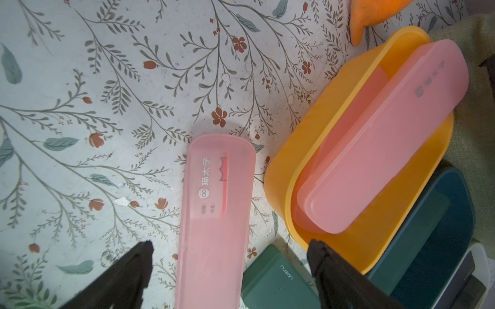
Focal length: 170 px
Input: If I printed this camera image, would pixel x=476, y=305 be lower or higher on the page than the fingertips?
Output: Lower
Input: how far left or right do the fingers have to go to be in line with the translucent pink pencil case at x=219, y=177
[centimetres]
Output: left: 1.7
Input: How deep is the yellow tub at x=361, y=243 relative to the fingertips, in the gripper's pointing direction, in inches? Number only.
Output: 2.9
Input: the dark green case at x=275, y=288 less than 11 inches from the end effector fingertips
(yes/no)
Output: Yes
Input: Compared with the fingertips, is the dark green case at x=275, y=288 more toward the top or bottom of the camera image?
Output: Bottom
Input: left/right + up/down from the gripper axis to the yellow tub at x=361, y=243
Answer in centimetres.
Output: right: 15.0 and down: 9.5
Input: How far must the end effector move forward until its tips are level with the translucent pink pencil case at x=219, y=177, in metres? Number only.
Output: 0.083
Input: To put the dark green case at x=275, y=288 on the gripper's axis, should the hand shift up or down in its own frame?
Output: down
